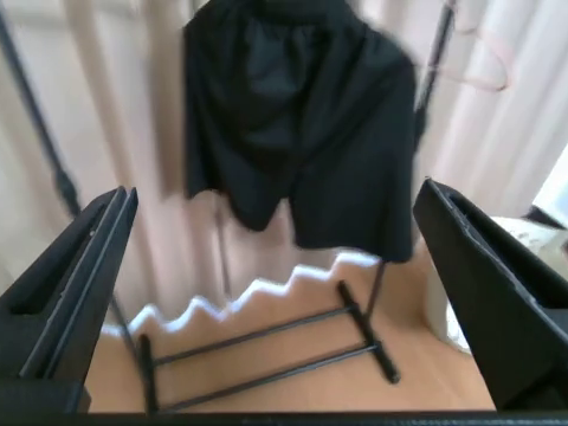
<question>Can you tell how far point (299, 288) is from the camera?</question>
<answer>Approximately 153.9 centimetres.</answer>
